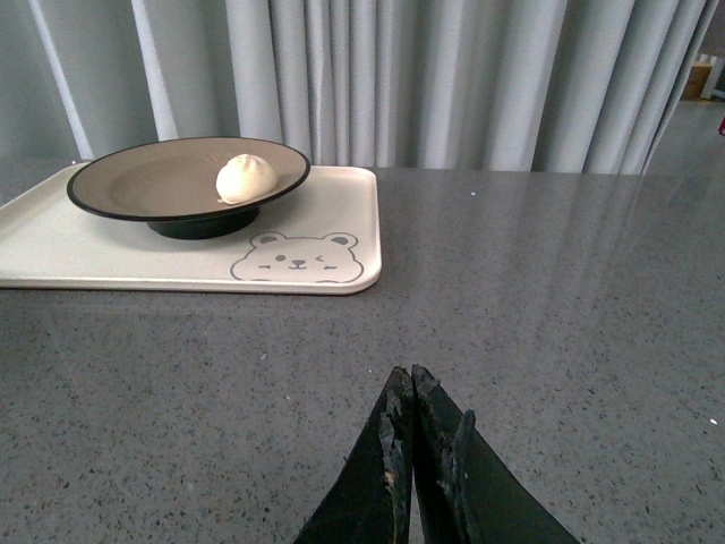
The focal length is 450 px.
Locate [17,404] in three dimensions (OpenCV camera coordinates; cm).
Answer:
(-20.0, 7.3, 25.8)

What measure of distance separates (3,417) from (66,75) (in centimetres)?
46.5

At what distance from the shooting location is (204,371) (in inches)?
11.17

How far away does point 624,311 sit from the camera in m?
0.352

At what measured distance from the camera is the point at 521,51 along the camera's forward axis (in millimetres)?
557

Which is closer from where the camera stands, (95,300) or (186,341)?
(186,341)

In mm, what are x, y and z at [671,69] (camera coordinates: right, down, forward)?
(376, -253, 544)

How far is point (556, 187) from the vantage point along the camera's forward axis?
0.588m

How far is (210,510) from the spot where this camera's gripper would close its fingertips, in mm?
157

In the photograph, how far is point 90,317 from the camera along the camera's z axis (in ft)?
1.078

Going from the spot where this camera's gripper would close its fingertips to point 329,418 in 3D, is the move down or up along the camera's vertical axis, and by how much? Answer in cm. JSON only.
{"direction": "down", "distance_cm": 5.6}

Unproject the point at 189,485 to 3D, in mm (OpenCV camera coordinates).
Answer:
(-84, 101, 216)

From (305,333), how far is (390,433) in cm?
24.7

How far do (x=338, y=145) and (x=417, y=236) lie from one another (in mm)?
231

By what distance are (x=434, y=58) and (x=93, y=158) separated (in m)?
0.469

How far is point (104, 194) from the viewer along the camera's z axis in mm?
424

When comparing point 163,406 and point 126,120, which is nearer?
point 163,406

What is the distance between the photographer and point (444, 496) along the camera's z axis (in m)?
0.070

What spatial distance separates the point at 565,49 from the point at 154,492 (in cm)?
64.0

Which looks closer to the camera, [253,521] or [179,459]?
[253,521]

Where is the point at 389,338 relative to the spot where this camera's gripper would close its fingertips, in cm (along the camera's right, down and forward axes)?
(1.0, 2.0, 21.5)

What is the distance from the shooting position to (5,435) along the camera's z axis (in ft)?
0.784

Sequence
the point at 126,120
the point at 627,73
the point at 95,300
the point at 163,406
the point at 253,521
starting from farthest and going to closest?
the point at 126,120
the point at 627,73
the point at 95,300
the point at 163,406
the point at 253,521

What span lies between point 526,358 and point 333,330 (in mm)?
133

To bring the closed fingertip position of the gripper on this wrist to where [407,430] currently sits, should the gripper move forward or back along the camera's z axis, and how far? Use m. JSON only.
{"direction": "back", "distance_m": 0.024}

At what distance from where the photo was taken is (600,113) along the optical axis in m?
0.600

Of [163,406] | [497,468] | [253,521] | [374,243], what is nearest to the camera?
[497,468]
